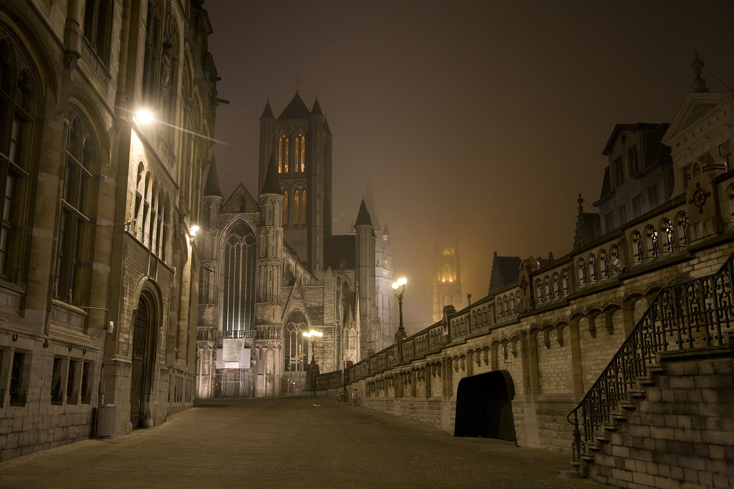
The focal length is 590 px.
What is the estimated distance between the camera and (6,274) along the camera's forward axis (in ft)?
40.0

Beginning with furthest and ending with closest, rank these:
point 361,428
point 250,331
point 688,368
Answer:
point 250,331 > point 361,428 > point 688,368

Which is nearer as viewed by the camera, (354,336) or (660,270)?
(660,270)

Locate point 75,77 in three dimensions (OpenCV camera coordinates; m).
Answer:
(-7.17, -4.11, 14.62)

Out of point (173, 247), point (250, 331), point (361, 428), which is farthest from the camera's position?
point (250, 331)

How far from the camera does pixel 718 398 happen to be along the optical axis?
7.85 m

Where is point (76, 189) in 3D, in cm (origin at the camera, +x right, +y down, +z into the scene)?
(-771, -146, 1575)

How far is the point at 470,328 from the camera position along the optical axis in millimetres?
20781

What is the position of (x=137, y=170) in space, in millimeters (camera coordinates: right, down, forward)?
(-7544, -2435, 19516)

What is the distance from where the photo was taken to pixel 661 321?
354 inches

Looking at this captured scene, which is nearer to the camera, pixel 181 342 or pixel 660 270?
pixel 660 270

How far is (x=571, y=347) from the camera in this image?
13.7m

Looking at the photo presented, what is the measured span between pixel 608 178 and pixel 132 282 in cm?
2905

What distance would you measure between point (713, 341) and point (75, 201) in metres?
14.9

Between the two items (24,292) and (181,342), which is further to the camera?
(181,342)

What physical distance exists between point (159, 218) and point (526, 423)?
15970mm

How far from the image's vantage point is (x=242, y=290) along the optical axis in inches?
2677

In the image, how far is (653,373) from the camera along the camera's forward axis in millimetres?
8867

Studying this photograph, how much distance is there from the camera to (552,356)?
1480 centimetres

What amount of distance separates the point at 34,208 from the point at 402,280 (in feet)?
68.3

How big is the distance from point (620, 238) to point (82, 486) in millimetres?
10578

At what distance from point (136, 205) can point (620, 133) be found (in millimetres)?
25041

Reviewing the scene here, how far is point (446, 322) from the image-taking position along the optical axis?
23.4m
